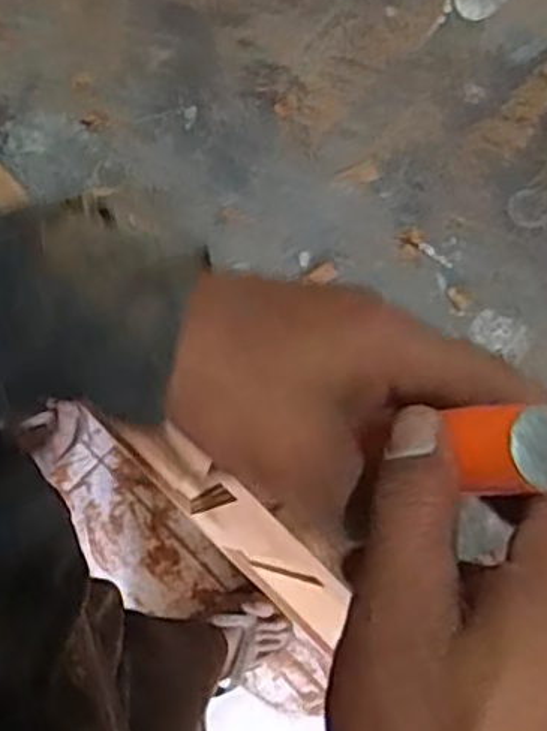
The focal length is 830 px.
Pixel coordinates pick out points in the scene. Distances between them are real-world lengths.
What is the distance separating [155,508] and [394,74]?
2.955 feet

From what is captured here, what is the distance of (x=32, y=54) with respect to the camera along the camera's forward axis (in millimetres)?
551

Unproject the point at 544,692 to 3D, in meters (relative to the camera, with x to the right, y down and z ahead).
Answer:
(0.063, 0.076, 0.207)

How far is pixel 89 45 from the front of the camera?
21.86 inches

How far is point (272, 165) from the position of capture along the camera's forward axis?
55.6 centimetres

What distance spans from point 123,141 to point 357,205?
164 mm

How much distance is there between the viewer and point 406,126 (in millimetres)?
563

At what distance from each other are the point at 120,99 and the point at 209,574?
0.919 meters

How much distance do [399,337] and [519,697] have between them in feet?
0.340

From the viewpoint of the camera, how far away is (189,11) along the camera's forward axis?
564 millimetres

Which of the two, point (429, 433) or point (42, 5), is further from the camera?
point (42, 5)

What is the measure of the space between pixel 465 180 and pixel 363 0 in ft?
0.485

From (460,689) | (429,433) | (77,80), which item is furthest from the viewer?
(77,80)

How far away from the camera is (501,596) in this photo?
213 millimetres

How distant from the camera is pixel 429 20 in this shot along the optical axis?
0.571m

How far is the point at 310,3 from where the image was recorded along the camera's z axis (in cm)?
56.8

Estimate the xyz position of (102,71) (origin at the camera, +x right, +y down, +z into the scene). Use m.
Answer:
(-0.117, -0.202, 0.550)

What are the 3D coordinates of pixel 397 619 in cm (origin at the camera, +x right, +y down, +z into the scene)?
(3.1, 6.3, 21.8)

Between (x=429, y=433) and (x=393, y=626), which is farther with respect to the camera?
(x=429, y=433)

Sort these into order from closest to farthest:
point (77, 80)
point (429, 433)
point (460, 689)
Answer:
1. point (460, 689)
2. point (429, 433)
3. point (77, 80)

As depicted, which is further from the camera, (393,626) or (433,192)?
(433,192)

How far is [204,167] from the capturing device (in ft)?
1.821

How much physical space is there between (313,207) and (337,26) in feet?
0.437
